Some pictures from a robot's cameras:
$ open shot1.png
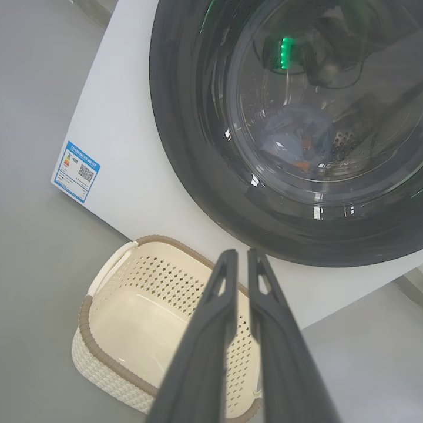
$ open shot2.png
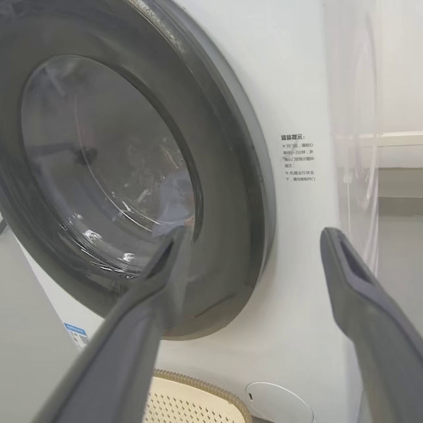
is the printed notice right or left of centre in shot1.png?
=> left
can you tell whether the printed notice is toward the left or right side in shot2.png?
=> right
